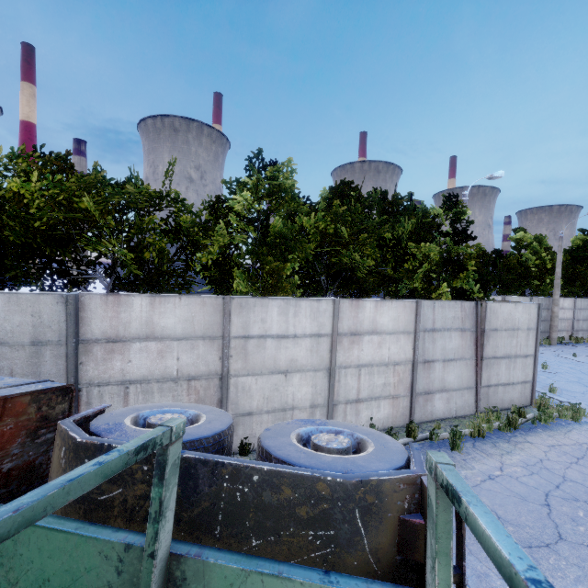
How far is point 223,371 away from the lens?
22.0 feet

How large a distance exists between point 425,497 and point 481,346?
961 centimetres

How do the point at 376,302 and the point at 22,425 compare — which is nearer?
the point at 22,425

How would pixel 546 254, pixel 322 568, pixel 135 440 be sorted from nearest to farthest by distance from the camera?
pixel 135 440, pixel 322 568, pixel 546 254

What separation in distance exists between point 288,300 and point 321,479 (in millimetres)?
5431

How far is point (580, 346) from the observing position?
23078 mm

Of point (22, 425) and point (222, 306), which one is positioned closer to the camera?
point (22, 425)

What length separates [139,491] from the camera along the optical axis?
1.97 metres

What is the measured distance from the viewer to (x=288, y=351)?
23.7ft

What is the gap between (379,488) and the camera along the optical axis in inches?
71.9

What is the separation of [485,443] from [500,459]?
2.50 ft

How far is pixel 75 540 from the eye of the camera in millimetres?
1718

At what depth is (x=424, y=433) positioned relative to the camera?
8.37 m

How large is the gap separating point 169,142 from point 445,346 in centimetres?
8452

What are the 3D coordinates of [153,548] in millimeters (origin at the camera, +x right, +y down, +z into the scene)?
(-718, 1307, 1507)

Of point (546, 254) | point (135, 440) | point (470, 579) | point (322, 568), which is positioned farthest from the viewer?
point (546, 254)

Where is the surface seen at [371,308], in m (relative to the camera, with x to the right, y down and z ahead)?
(2.13, 0.39, 8.06)

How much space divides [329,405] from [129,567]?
21.2ft

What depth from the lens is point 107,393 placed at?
596cm

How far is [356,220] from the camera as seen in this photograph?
12.3m

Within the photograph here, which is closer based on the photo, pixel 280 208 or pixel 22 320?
pixel 22 320

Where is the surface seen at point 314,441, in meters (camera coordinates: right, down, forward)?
(0.18, 1.26, 2.51)

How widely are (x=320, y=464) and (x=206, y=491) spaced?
77 cm
